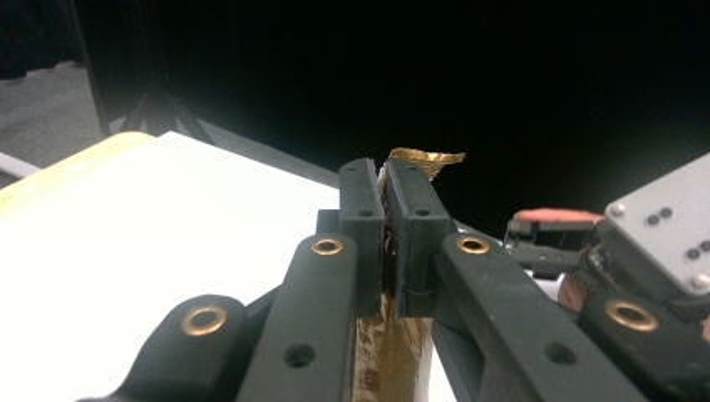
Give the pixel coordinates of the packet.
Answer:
(422, 159)

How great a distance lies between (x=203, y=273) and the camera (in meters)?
0.301

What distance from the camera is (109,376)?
22.8 centimetres

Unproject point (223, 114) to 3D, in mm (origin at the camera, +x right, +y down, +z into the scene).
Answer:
(-496, -327, 1367)

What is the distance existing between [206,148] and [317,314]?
17.21 inches

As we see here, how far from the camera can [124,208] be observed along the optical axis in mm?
347

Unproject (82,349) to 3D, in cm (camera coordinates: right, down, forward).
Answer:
(-17.9, 9.7, 23.7)

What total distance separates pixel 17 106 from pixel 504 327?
2353 mm

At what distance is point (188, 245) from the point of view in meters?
0.324

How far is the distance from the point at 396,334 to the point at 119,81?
146.8 centimetres

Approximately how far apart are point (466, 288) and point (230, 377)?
4.1 cm

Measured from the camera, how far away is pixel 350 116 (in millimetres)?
1126

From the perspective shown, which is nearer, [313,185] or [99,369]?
[99,369]

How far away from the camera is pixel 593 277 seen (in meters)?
0.232

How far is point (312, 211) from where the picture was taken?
0.384 m

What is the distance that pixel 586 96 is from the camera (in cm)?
83.6

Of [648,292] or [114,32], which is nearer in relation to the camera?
[648,292]

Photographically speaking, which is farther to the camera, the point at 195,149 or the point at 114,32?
the point at 114,32
